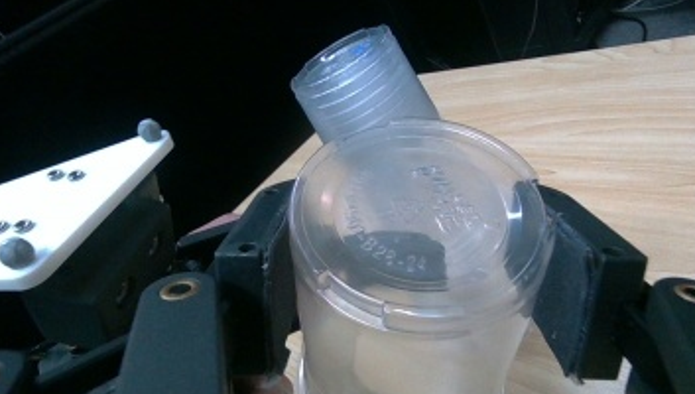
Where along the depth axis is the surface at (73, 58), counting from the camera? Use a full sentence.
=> From the lens, the surface at (73, 58) is about 86.7 cm away.
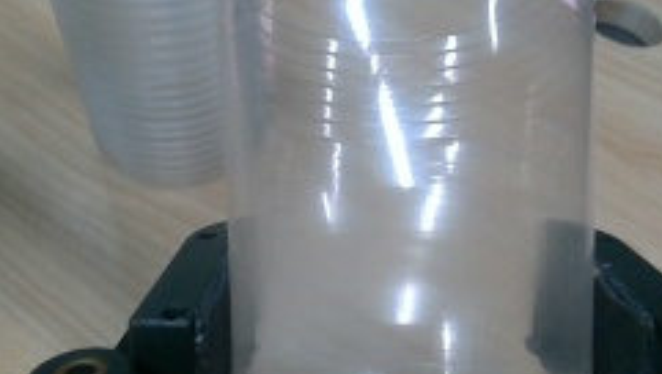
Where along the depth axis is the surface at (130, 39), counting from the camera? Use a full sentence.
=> From the lens, the surface at (130, 39) is about 19.4 cm away.
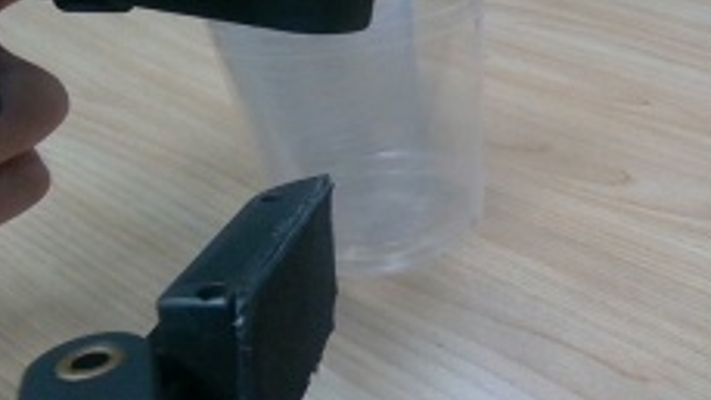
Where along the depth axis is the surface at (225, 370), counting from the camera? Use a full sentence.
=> From the lens, the surface at (225, 370) is about 7.3 cm away.
